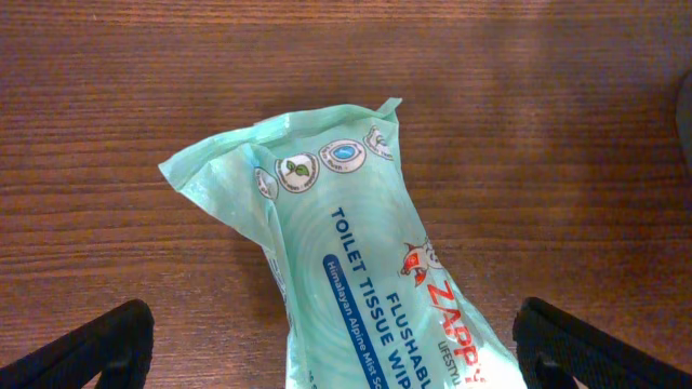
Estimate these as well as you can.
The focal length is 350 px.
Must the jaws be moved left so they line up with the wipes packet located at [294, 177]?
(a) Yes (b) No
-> a
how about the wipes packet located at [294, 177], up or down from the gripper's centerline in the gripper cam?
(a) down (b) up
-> b
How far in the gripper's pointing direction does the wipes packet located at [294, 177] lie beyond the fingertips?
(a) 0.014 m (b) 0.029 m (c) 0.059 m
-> b
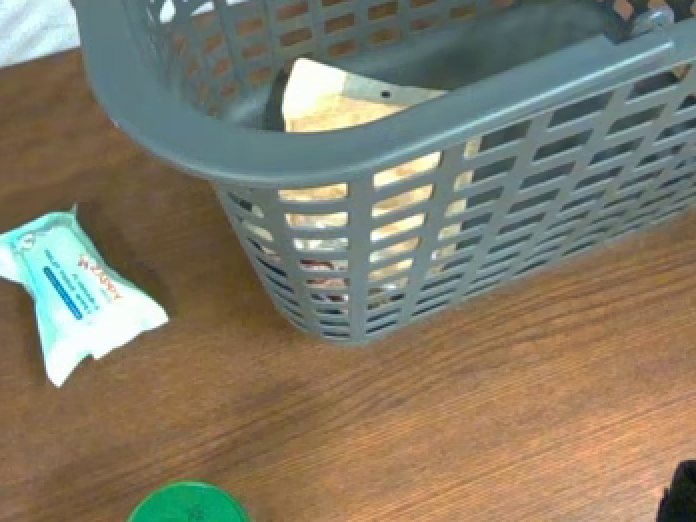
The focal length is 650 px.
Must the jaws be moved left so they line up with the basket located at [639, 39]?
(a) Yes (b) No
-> b
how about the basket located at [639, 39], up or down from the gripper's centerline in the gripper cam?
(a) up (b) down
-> a
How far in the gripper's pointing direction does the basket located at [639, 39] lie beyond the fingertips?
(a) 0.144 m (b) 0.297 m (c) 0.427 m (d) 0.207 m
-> a
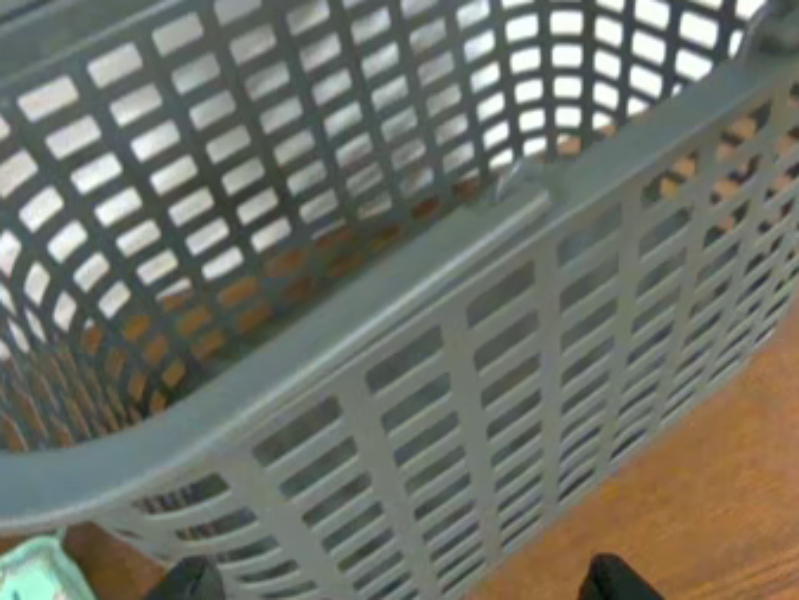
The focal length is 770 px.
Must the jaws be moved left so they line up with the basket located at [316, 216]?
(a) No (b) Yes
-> b
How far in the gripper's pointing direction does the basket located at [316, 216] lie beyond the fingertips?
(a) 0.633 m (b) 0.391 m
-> b
